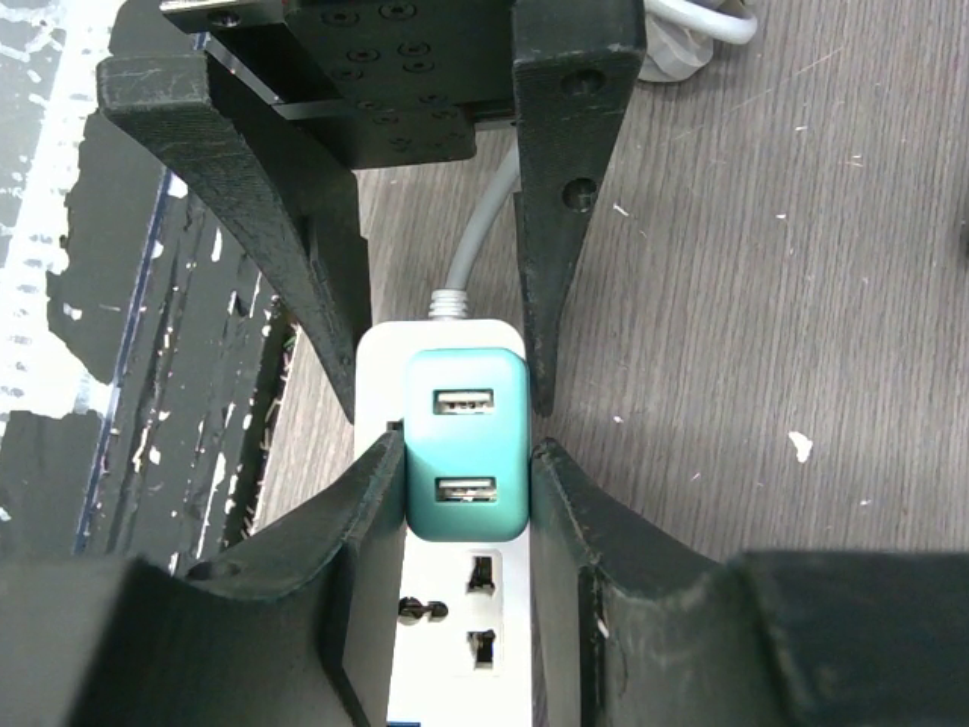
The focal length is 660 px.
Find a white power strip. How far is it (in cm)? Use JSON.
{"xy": [458, 689], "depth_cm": 17.6}
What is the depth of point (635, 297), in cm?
24.0
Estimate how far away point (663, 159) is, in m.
0.246
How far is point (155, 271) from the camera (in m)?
0.270
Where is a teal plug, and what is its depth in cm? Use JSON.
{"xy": [467, 409], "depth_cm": 13.4}
